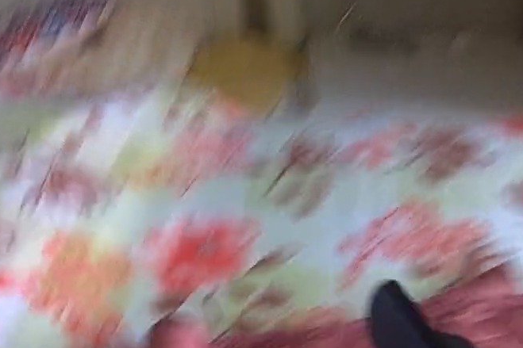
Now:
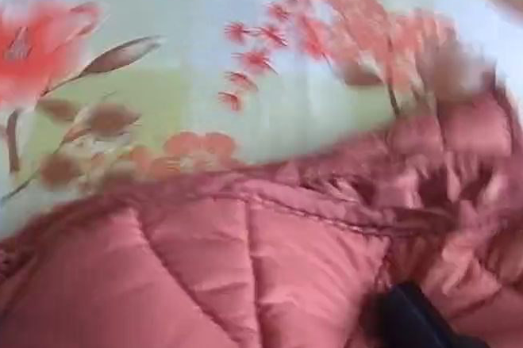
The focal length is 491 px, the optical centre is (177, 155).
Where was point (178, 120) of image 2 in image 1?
[314, 299]
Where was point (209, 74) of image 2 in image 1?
[331, 271]
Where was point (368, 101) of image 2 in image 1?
[427, 284]
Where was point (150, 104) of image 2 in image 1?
[296, 289]
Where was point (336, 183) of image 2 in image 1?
hidden
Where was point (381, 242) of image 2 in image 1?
out of view
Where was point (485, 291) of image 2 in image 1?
out of view
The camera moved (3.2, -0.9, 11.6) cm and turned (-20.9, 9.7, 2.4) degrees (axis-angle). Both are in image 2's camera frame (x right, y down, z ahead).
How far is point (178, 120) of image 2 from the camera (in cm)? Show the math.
Same point in image 1: (314, 299)
Lens distortion: too large to triangulate
Depth ≈ 16.7 cm
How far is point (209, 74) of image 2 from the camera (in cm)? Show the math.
Same point in image 1: (331, 271)
Lens distortion: too large to triangulate
Depth ≈ 17.9 cm
